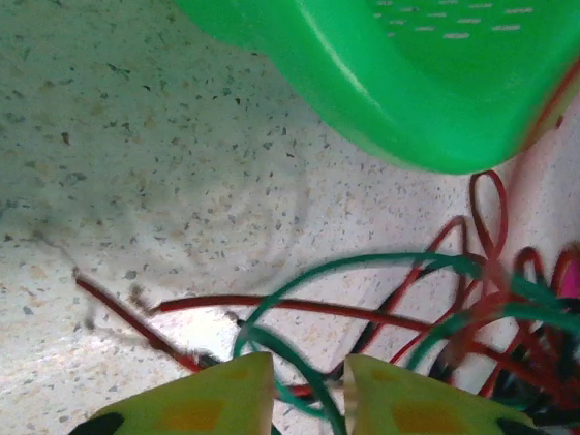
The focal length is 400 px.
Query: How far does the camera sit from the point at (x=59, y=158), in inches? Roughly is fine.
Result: 5 in from the camera.
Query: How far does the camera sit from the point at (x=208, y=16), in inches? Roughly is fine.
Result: 5 in from the camera.
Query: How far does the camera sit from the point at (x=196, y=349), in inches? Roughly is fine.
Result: 6 in from the camera.
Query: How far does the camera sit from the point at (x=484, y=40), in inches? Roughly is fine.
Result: 4 in from the camera.
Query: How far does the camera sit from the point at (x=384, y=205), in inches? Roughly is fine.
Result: 8 in from the camera.
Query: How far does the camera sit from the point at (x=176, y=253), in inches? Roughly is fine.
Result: 6 in from the camera.
